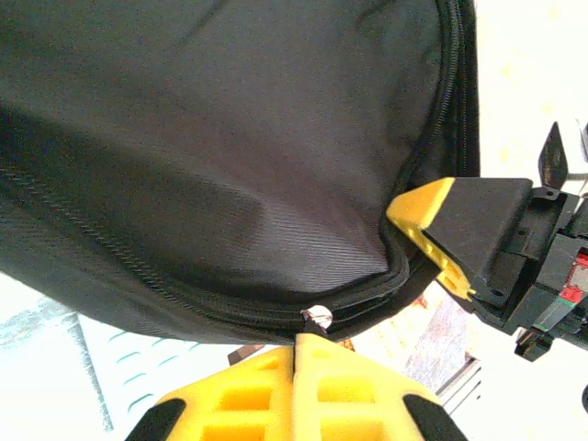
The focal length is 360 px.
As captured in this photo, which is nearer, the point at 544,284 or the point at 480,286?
the point at 544,284

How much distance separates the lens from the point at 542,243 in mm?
163

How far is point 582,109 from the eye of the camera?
537mm

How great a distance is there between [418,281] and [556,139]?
115mm

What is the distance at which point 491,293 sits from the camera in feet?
0.543

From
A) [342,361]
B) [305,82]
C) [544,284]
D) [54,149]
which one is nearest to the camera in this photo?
[342,361]

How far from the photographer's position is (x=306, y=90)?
197mm

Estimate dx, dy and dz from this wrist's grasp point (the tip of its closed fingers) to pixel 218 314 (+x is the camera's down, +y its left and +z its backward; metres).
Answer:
(-0.001, 0.027, -0.039)

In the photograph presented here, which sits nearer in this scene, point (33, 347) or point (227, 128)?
point (227, 128)

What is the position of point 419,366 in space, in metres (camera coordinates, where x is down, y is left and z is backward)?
(0.209, -0.187, -0.518)

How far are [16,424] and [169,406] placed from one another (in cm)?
20.2

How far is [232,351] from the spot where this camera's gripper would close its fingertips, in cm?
20.6

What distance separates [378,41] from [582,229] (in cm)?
15.1

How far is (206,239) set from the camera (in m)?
0.140

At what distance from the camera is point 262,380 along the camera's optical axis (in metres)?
0.071

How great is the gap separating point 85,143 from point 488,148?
2.204ft

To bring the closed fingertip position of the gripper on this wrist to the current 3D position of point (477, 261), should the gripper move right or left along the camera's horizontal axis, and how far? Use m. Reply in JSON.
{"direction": "right", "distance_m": 0.085}

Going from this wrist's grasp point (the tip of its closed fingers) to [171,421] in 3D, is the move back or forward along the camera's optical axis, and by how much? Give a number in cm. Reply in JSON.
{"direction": "back", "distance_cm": 3.6}

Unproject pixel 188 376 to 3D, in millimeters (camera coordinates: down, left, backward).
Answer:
(114, 74, -265)

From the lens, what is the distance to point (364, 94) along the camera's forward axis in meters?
0.217

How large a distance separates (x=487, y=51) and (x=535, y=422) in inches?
25.82

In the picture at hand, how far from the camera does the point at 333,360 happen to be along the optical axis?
78 mm

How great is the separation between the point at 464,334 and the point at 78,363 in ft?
1.983

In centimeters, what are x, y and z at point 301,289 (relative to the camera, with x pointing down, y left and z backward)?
(3.1, -0.6, -16.3)

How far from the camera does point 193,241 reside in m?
0.138

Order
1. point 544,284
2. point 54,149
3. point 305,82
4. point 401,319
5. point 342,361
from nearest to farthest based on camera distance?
point 342,361 → point 54,149 → point 544,284 → point 305,82 → point 401,319
